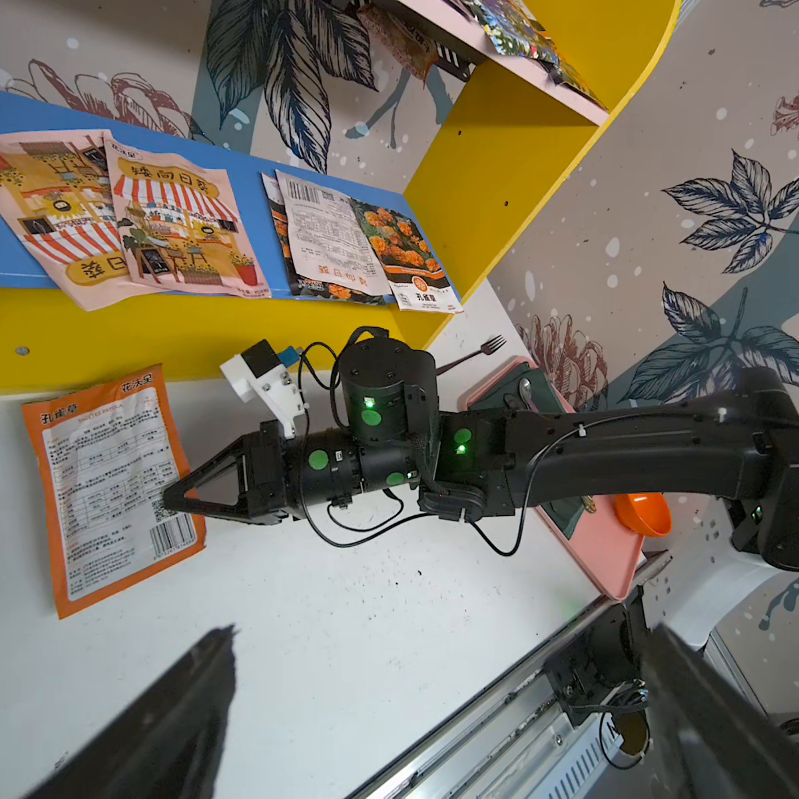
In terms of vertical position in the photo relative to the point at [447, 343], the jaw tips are further down.
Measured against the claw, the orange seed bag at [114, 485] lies left.
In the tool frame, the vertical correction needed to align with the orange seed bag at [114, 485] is 16.3 centimeters down.
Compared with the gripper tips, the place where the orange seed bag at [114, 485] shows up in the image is higher.
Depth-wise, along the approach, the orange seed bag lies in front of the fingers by 25.9 centimeters.
